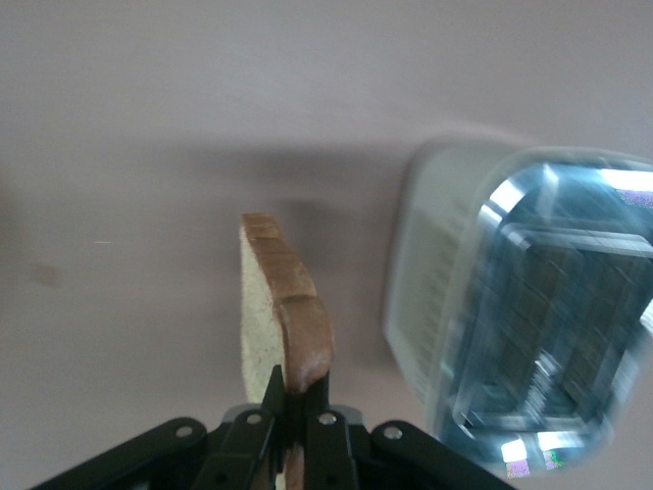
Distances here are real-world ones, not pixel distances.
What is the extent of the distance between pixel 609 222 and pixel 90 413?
0.563 m

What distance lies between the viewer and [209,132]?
1.268 ft

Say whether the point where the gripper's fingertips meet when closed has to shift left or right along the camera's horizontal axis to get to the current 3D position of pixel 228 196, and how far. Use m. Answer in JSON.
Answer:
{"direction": "left", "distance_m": 0.093}

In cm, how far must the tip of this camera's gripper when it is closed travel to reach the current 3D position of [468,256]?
15.1

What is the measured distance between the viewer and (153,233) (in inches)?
16.23

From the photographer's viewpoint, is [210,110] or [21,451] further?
[21,451]

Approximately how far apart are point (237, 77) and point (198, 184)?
0.111 m

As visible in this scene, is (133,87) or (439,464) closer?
(439,464)

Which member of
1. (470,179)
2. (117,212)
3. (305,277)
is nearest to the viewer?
(305,277)

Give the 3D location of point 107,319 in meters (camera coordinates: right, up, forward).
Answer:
(-0.247, -0.081, 0.437)

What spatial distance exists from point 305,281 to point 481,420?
0.724 feet

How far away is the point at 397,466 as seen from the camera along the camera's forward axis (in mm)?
101

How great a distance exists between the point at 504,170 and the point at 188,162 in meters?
0.292

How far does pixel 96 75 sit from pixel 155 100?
5.5 centimetres

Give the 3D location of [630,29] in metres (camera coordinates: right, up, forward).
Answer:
(0.300, 0.217, 0.391)

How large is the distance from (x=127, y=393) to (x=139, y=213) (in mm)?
225

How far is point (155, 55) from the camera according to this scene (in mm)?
361

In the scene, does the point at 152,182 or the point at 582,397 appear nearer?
the point at 582,397

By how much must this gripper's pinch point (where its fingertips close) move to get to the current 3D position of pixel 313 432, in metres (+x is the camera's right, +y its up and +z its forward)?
(0.006, 0.007, -0.053)

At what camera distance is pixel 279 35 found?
14.38 inches

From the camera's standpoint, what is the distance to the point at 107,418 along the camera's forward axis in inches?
18.81

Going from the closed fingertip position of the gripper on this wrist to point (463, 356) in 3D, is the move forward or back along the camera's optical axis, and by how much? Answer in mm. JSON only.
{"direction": "forward", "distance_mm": 112}

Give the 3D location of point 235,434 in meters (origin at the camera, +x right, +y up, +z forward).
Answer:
(-0.026, -0.053, 0.110)

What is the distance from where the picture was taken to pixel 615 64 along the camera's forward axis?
40.1cm

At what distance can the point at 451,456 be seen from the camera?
0.100 metres

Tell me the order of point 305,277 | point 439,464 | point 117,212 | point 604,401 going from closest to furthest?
point 439,464
point 305,277
point 604,401
point 117,212

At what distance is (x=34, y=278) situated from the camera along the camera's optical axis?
415 mm
